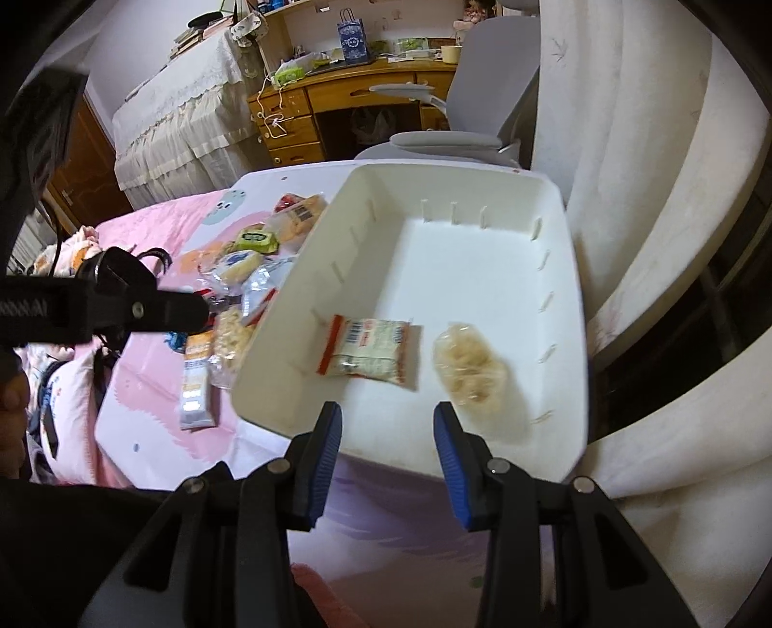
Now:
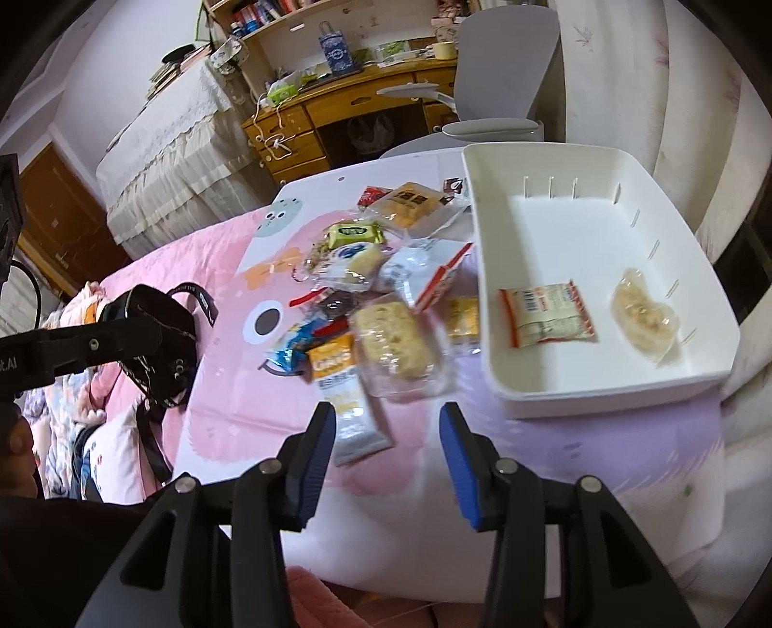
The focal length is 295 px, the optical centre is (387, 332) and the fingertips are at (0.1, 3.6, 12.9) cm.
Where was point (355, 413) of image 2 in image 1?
[198, 393]
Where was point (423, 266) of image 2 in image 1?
[261, 286]
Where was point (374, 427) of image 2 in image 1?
[205, 408]
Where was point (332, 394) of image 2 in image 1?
[190, 374]
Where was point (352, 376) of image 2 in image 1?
[205, 364]
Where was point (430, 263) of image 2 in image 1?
[267, 283]
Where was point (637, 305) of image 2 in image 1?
[459, 365]
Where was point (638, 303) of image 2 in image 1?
[462, 364]
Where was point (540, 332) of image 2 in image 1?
[345, 366]
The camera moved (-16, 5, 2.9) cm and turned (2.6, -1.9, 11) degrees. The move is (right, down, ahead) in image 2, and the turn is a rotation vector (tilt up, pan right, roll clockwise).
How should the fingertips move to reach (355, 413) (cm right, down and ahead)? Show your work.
Same point in image 1: (198, 393)
Lens distortion: too large to triangulate
Estimated depth ~ 25.5 cm
Right of the camera ~ -2.8 cm
Down from the camera ~ 7.2 cm
From the fingertips = (right, down, depth) - fingertips = (-2.8, 7.2, 25.5) - (0.1, 3.6, 12.9) = (-2.9, 3.6, 12.6) cm
If I closed now, would that point be between the fingertips? no
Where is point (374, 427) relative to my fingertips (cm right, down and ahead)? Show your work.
Same point in image 1: (205, 408)
Lens distortion: too large to triangulate
Estimated depth ~ 24.5 cm
Right of the camera ~ -1.1 cm
Down from the camera ~ 8.2 cm
From the fingertips = (right, down, depth) - fingertips = (-1.1, 8.2, 24.5) - (0.1, 3.6, 12.9) = (-1.2, 4.6, 11.6) cm
If I closed now, would that point be between the fingertips? no
